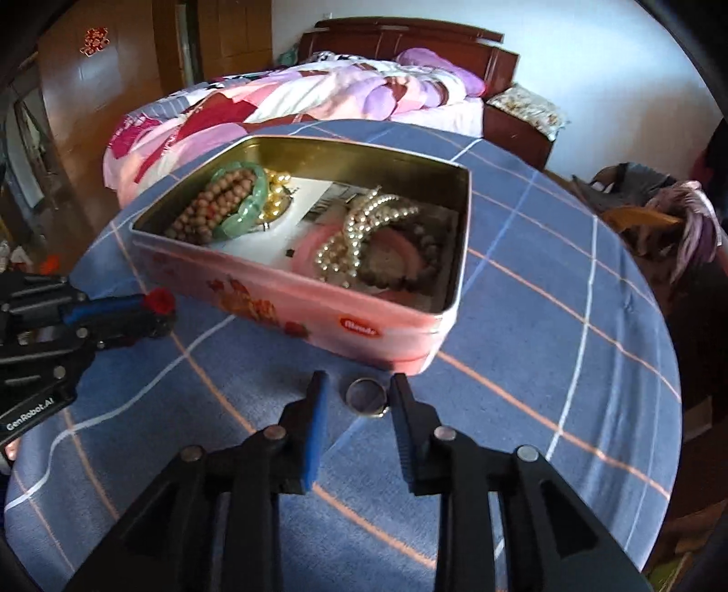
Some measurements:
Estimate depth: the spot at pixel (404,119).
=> 85.3 cm
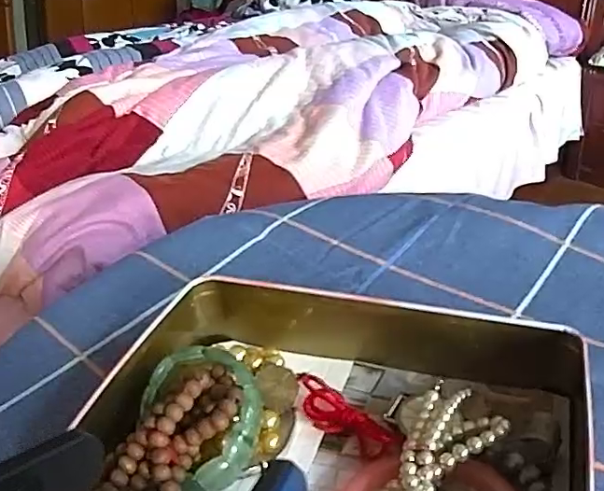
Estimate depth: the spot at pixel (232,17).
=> 227.6 cm
